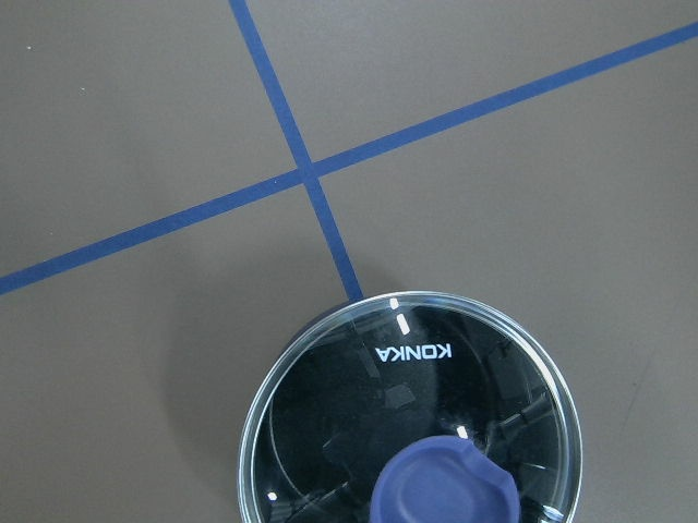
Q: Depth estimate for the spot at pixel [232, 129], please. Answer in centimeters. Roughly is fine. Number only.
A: 33
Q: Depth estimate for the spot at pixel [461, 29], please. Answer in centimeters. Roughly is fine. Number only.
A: 35
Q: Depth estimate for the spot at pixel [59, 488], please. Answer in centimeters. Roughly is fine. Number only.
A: 31
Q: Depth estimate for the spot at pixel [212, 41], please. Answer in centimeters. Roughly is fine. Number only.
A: 32
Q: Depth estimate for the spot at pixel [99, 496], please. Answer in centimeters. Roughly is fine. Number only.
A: 32
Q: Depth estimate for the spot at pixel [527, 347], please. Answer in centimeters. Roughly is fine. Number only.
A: 27
